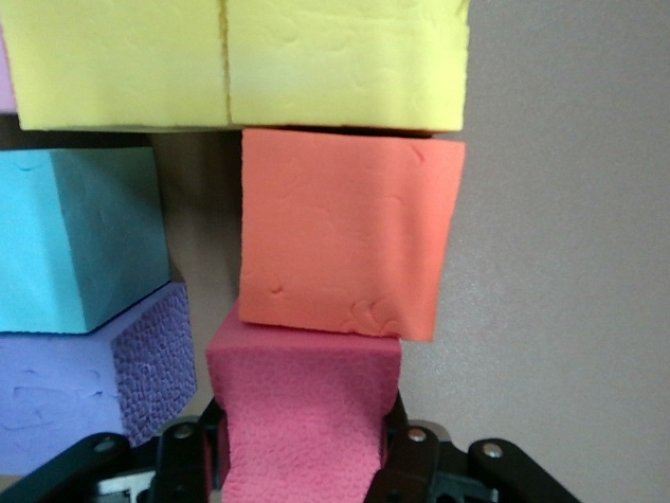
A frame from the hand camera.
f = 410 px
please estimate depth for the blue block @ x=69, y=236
around 12.7 cm

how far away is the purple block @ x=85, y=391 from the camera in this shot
around 14.1 cm

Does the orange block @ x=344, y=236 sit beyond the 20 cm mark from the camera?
nope

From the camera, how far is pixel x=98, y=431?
around 14.5 cm

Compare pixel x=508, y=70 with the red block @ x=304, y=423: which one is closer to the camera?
the red block @ x=304, y=423

